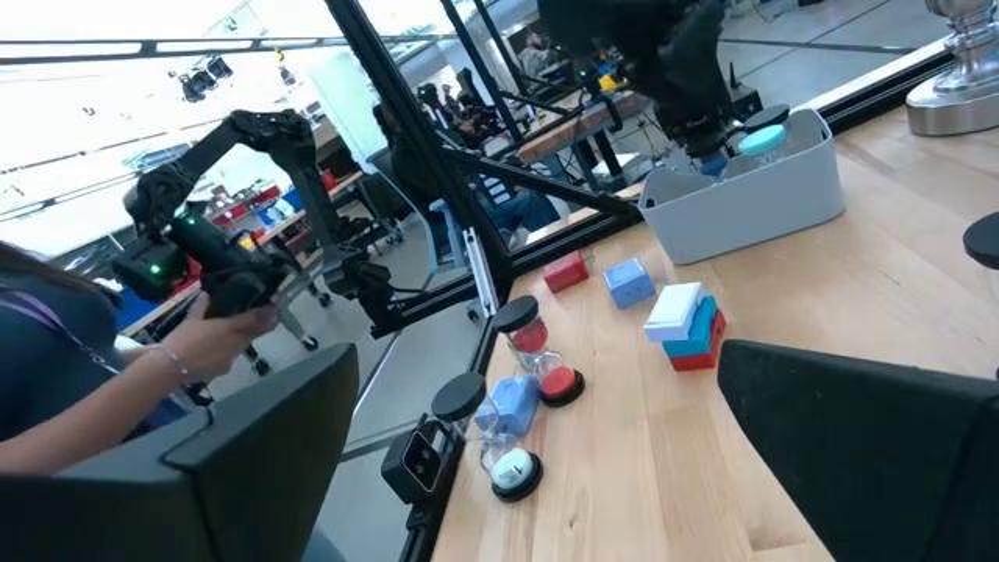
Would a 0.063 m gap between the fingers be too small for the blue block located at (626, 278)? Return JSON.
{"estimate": false}

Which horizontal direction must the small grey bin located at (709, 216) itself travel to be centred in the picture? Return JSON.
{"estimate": "left"}

